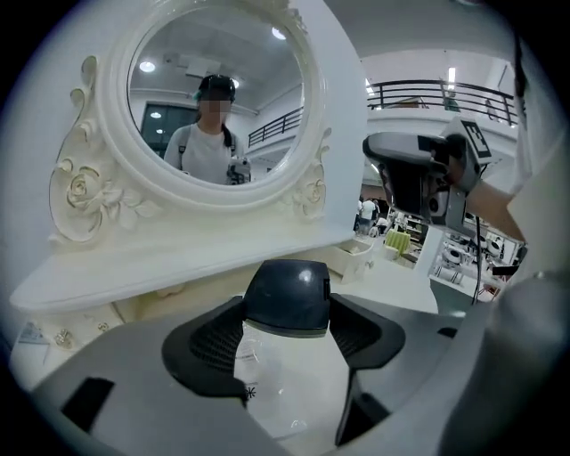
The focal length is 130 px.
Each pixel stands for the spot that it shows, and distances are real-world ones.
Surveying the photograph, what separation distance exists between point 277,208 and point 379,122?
2.973 metres

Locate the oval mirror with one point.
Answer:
(209,99)

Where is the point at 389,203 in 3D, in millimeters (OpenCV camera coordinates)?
(158, -38, 165)

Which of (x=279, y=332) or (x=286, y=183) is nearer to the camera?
(x=279, y=332)

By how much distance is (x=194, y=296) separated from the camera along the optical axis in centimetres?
20.1

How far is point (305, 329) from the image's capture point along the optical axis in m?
0.067

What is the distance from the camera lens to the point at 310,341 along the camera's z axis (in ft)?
0.488

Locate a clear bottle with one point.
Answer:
(272, 384)

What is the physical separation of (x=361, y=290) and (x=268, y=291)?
0.919 feet

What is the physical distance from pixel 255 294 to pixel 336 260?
268mm

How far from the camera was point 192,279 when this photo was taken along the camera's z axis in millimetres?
136

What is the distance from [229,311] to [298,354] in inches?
5.35

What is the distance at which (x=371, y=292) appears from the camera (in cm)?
25.8

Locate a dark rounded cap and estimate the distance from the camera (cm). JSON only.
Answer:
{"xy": [287, 297], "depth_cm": 7.9}

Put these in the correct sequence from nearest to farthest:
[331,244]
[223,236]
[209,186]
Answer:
[209,186], [223,236], [331,244]

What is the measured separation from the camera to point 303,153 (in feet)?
1.081

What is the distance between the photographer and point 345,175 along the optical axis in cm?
62.2

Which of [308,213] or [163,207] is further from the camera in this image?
[308,213]

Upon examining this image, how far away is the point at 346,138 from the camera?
540mm

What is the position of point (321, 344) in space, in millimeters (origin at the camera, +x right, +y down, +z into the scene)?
(53, 156, 145)
